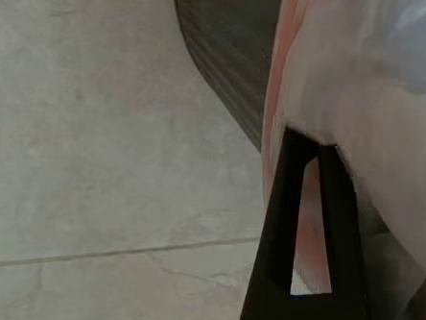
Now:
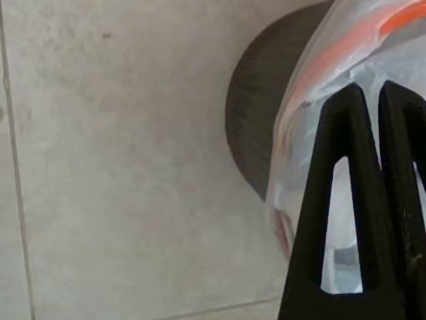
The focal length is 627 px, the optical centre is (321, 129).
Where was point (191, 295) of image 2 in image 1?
[67, 228]
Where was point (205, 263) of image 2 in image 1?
[94, 182]
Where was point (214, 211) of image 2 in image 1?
[116, 101]
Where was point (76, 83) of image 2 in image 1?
out of view
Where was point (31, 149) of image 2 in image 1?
out of view
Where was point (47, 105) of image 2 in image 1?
out of view
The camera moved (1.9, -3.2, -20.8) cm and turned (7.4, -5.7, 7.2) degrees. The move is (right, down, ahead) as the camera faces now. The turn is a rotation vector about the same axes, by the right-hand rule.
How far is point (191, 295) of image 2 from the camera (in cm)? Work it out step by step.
In image 1: (67, 228)
Lens distortion: small
Corrected for the turn = (67, 228) rotated by (-7.4, 5.7, -7.2) degrees = (149, 336)
Shift in x = 149 - 191 = -42 px
Pixels from centre = 149 - 321 = -172 px
Depth = (focal length * move right - pixels from centre * move ahead) / shift = (627 * 1.9 - (-172) * (-20.8)) / (-42) = (1191.3 - 3577.6) / (-42) = -2386.3 / (-42) = 56.8 cm
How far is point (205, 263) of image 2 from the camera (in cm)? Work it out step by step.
In image 1: (94, 182)
Lens distortion: small
Corrected for the turn = (94, 182) rotated by (-7.4, 5.7, -7.2) degrees = (171, 286)
Shift in x = 171 - 205 = -34 px
Pixels from centre = 171 - 321 = -150 px
Depth = (focal length * move right - pixels from centre * move ahead) / shift = (627 * 1.9 - (-150) * (-20.8)) / (-34) = (1191.3 - 3120) / (-34) = -1928.7 / (-34) = 56.7 cm
